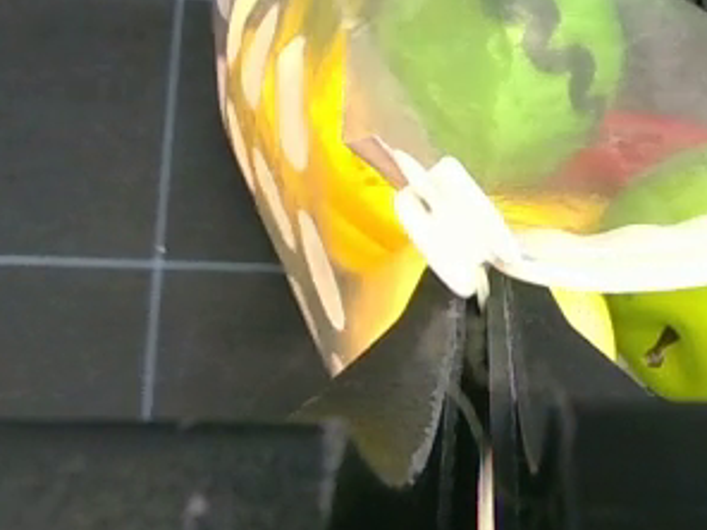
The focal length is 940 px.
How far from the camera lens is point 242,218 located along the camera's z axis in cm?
35.5

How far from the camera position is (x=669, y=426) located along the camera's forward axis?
3.4 centimetres

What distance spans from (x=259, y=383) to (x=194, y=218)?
0.064m

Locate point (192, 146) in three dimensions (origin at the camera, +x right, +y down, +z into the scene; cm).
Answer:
(-5.8, -4.4, 35.7)

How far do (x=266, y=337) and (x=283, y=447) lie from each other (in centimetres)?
31.6

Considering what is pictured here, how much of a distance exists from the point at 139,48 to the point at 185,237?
74 mm

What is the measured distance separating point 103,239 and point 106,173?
2.4 cm

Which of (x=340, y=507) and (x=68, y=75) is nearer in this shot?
(x=340, y=507)

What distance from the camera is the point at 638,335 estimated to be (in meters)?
0.268

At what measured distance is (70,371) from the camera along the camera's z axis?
0.342m

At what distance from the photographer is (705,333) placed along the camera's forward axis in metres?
0.255

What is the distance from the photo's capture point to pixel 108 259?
1.143ft

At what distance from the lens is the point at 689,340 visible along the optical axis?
0.260 m

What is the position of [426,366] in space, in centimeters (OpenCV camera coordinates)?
(0.7, 1.0, 9.5)

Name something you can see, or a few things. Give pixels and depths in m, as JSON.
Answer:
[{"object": "zipper", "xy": [438, 216], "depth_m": 0.119}]

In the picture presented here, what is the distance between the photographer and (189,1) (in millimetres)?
365

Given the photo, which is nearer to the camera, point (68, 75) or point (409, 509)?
point (409, 509)
